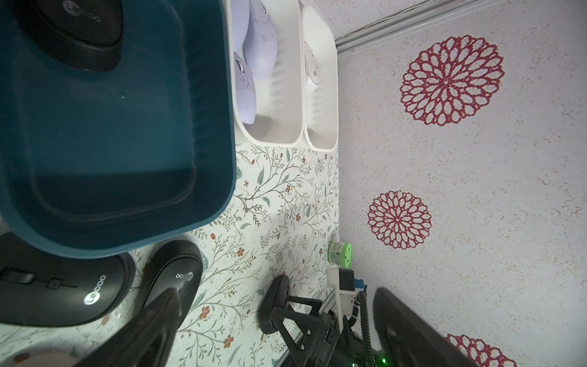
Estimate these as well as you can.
> Should the camera pan right to bring the black mouse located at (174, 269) to the centre of the shot?
no
> Is 'go left' good advice for getting the gripper to the black mouse, judging by the camera view?
yes
